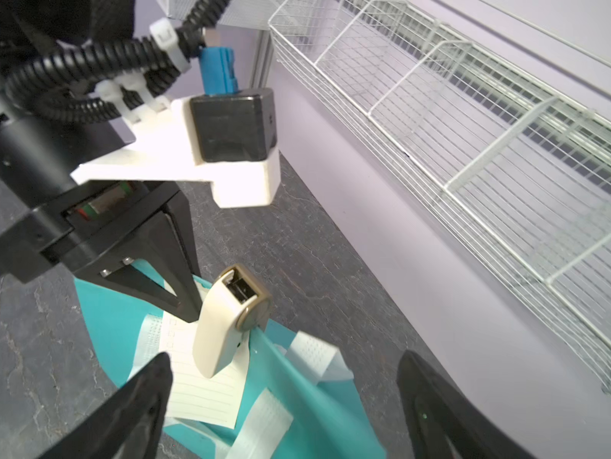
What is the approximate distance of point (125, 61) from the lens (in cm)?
8.0

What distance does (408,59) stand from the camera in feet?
1.37

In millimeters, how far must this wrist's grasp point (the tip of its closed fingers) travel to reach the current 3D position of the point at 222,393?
100

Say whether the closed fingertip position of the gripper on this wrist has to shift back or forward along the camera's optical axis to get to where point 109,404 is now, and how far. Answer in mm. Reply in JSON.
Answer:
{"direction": "back", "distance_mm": 28}

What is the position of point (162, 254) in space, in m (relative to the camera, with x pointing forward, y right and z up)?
(0.138, -0.080, -0.013)

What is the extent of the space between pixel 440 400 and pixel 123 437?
89mm

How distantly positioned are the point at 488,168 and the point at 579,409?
1.045 ft

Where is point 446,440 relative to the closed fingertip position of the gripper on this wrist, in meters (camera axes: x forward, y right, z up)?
(-0.028, 0.042, 0.000)

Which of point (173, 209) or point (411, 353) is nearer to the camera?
point (411, 353)

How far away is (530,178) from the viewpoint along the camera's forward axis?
1.178 feet

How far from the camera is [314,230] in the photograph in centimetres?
60.1

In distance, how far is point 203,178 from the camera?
0.328 feet

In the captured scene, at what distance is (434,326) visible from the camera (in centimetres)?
49.5

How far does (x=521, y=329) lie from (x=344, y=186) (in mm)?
358

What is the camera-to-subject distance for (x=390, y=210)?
503 mm

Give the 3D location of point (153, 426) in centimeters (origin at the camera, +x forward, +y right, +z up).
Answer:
(8.4, -5.2, -6.2)

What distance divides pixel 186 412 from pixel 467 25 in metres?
0.51

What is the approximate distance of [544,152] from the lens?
341 mm

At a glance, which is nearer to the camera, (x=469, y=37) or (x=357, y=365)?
(x=469, y=37)

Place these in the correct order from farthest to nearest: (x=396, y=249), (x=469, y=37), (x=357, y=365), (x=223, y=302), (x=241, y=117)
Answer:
(x=396, y=249), (x=357, y=365), (x=469, y=37), (x=223, y=302), (x=241, y=117)

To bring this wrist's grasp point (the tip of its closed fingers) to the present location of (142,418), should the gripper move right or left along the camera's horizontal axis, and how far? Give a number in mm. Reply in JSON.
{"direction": "left", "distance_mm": 44}

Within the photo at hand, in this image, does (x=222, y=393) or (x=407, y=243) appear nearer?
(x=222, y=393)

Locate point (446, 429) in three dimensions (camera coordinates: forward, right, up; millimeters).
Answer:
(69, 35, -46)

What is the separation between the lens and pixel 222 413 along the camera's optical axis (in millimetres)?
168

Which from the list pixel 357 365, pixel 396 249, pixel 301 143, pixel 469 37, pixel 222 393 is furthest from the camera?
pixel 301 143

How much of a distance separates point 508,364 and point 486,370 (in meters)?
0.04

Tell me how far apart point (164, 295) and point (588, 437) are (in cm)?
55.3
